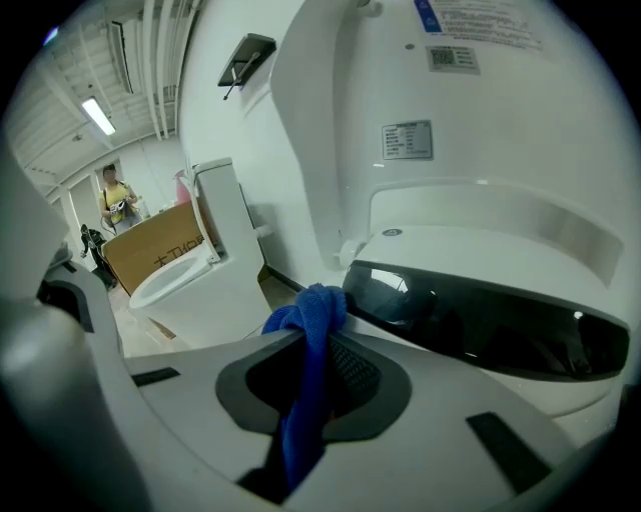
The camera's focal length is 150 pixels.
[request] Quick one: the point at (386, 154) or the point at (418, 318), which is farther out from the camera? Answer in a sentence.
[reply] The point at (386, 154) is more distant.
[request] Quick one: the point at (333, 165) or the point at (402, 297), which is farther out from the camera? Answer in a sentence.
[reply] The point at (333, 165) is more distant.
[request] Quick one: the point at (279, 167) or the point at (366, 265), which is farther out from the camera? Answer in a sentence.
[reply] The point at (279, 167) is more distant.
[request] How far away from the viewer does the point at (366, 237) sit, in mm? No need to be exact. Answer in a sentence.
[reply] It's roughly 166 millimetres from the lens.
